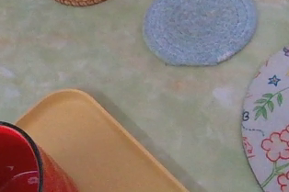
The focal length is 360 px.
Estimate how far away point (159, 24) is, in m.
0.352
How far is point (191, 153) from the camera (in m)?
0.282
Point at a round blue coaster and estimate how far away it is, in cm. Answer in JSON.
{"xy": [200, 21], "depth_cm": 34.4}
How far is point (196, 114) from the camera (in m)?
0.299
